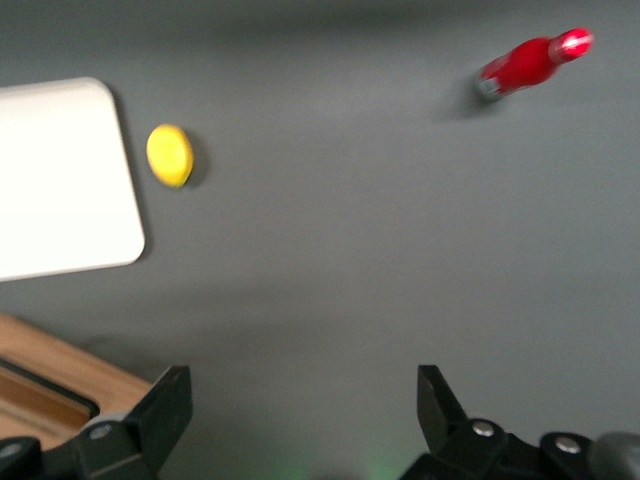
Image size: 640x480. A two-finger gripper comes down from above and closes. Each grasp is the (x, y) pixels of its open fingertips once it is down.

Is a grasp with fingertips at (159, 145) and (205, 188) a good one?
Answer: No

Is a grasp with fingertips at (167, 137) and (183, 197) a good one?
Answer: No

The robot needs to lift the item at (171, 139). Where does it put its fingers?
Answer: [[174, 187], [177, 124]]

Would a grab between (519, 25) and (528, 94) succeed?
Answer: No

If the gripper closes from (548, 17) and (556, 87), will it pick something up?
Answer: Yes

